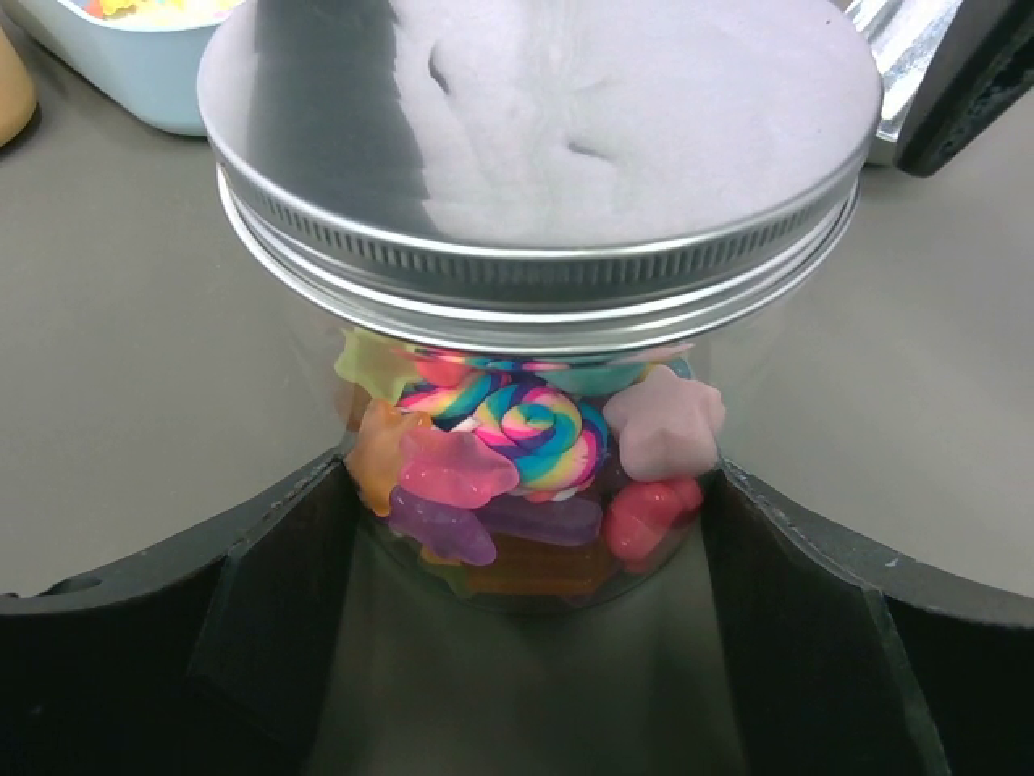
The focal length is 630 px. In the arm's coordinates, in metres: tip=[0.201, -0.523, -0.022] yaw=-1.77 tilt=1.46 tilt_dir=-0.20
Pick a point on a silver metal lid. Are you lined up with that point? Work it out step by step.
Silver metal lid: at (543, 130)
Going straight down, the gripper lands at: (529, 470)
Gap right in the image ≈ 0.004 m
Gap up in the image ≈ 0.001 m
Image right, in the arm's axes = (cos(yaw), sin(yaw)) = (cos(-1.77), sin(-1.77)) = (-0.198, -0.980)
Image up, in the arm's axes = (-sin(yaw), cos(yaw)) = (0.980, -0.198)
Move = gap right × image right + gap up × image up = 0.004 × (-0.198, -0.980) + 0.001 × (0.980, -0.198) = (0.000, -0.004) m
New position = tip + move = (0.201, -0.523) + (0.000, -0.004) = (0.201, -0.527) m
Length of the move = √(0.000² + (-0.004)²) = 0.004 m
Lined up (within 0.02 m)? 0.004 < 0.02, so yes
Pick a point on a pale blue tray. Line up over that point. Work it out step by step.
Pale blue tray: at (130, 63)
Going straight down, the gripper lands at: (529, 470)
Gap right in the image ≈ -0.128 m
Gap up in the image ≈ 0.130 m
Image right, in the arm's axes = (cos(yaw), sin(yaw)) = (cos(-1.77), sin(-1.77)) = (-0.198, -0.980)
Image up, in the arm's axes = (-sin(yaw), cos(yaw)) = (0.980, -0.198)
Move = gap right × image right + gap up × image up = -0.128 × (-0.198, -0.980) + 0.130 × (0.980, -0.198) = (0.153, 0.100) m
New position = tip + move = (0.201, -0.523) + (0.153, 0.100) = (0.354, -0.423) m
Length of the move = √(0.153² + 0.100²) = 0.183 m
Lined up before the move (within 0.02 m)? 0.183 ≥ 0.02, so no
